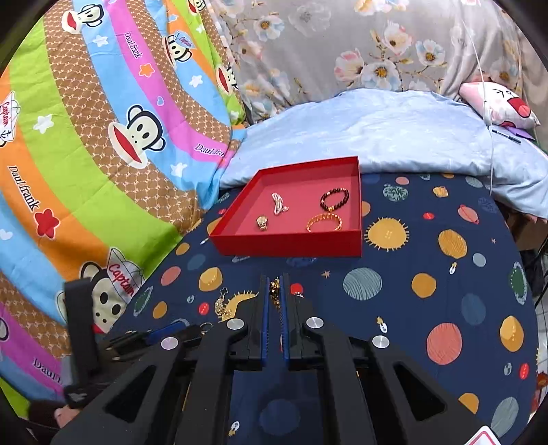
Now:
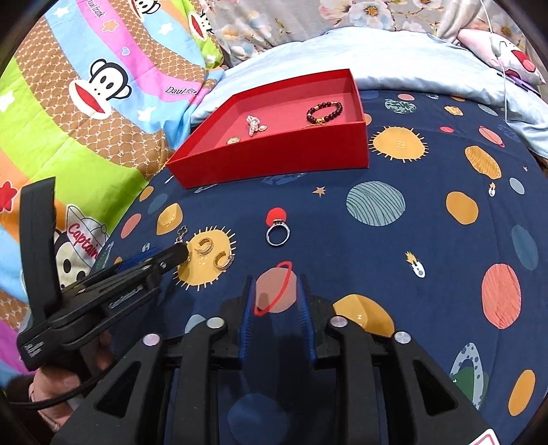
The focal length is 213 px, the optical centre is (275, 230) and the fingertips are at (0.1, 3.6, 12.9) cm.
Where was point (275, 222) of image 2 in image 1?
[296, 294]
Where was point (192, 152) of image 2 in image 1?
[230, 229]
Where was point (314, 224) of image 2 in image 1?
[320, 296]
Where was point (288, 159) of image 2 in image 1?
[305, 249]
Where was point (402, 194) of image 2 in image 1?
[381, 277]
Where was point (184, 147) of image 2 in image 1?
[221, 222]
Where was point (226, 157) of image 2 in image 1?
[259, 241]
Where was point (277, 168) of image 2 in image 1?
[297, 253]
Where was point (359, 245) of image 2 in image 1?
[348, 312]
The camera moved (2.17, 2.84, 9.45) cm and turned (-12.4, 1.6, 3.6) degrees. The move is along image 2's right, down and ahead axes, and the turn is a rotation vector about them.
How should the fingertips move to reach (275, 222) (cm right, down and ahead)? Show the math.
Same point in image 1: (296, 294)
Lens distortion: too large to triangulate
Depth ≈ 18.3 cm
Right of the camera = (x − centre x) × depth ÷ focal length = (275 − 275) × 18.3 ÷ 213 = 0.0 cm
Down from the camera = (y − centre y) × depth ÷ focal length = (222 − 230) × 18.3 ÷ 213 = -0.7 cm
From the fingertips = (right, down, depth) − fingertips = (0.0, -0.7, 18.3) − (0.1, 3.6, 12.9) = (-0.1, -4.3, 5.4) cm
Between the fingers? no
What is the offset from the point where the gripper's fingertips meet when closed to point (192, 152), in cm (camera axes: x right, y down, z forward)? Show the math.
Same point in image 1: (230, 229)
Lens distortion: too large to triangulate
Depth ≈ 28.5 cm
Right of the camera ≈ -12.3 cm
Down from the camera ≈ -11.6 cm
From the fingertips = (right, down, depth) − fingertips = (-12.3, -11.6, 28.5) − (0.1, 3.6, 12.9) = (-12.4, -15.2, 15.6) cm
Between the fingers? no
